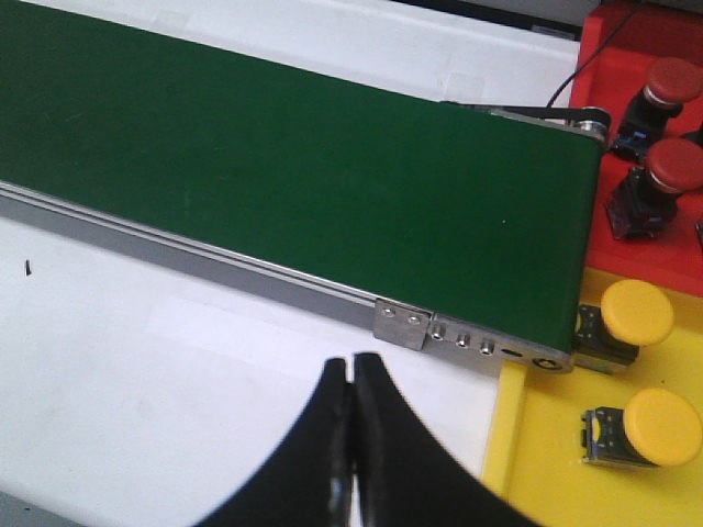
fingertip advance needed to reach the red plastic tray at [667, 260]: 26.7cm
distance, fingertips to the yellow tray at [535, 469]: 26.4cm
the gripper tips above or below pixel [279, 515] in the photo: above
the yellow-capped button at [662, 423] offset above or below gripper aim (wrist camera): 10.4cm down
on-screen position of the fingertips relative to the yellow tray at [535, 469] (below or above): above
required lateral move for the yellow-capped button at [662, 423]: right
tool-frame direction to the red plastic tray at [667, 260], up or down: down
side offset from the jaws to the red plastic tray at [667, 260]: 22.3cm right
